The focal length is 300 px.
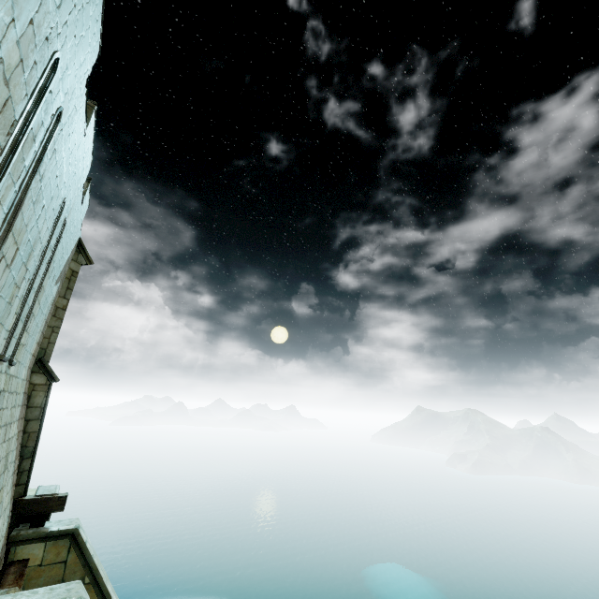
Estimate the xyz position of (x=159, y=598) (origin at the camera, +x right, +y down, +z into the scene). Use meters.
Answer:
(-35.42, 75.69, 75.81)

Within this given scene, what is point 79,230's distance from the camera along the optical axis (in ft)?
33.9

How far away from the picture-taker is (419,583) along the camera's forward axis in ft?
255

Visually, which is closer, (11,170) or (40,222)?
(11,170)

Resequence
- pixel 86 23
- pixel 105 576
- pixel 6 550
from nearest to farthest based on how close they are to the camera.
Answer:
pixel 86 23
pixel 6 550
pixel 105 576

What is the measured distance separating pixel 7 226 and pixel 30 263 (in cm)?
197

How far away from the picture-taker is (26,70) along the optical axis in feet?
10.7

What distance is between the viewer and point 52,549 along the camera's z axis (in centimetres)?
889

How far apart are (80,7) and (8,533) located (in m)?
12.9

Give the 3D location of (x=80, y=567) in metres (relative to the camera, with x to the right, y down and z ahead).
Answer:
(-6.67, 8.18, 9.14)

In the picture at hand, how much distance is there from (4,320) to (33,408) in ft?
20.0

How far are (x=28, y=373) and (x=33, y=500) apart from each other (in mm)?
3813

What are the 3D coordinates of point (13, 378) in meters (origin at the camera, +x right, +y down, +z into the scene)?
(-6.58, 1.82, 6.89)

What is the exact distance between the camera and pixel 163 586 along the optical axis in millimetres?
79875

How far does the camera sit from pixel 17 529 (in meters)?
8.76

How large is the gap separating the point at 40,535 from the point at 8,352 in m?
6.68

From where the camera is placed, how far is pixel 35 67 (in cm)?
344

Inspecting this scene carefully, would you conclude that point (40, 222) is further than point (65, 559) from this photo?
No

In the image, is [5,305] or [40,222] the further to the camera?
[40,222]

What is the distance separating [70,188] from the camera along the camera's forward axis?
7094mm

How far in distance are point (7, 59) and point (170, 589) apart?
11351cm

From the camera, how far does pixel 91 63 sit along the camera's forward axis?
5.63m

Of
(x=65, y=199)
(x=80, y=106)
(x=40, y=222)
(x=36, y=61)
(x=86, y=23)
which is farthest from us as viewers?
(x=65, y=199)
